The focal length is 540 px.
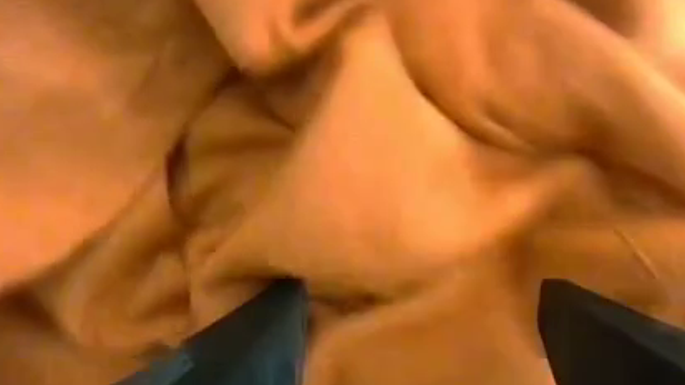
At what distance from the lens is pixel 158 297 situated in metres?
0.112

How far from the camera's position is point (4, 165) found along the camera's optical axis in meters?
0.106

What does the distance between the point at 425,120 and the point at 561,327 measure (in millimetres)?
46

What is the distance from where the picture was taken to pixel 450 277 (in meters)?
0.105

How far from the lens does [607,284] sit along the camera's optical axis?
0.343ft

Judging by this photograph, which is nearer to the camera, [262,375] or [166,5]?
[262,375]

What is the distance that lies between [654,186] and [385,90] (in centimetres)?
5.7

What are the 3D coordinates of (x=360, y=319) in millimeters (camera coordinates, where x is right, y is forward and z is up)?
(4, 104, -25)

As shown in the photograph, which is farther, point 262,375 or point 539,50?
point 539,50

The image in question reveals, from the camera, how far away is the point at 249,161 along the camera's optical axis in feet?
0.365

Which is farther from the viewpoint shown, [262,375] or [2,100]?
[2,100]

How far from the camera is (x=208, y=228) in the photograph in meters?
0.111

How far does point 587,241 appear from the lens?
105 millimetres

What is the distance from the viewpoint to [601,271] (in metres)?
0.105

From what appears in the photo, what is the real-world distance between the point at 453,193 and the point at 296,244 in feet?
0.102

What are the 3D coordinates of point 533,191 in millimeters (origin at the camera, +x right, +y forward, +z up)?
(38, 104, 0)

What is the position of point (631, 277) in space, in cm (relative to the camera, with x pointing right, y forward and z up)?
(5.7, 10.2, -1.7)

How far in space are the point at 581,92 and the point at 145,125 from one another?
0.277ft

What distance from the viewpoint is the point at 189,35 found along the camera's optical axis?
0.356ft

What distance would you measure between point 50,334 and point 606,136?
0.393ft
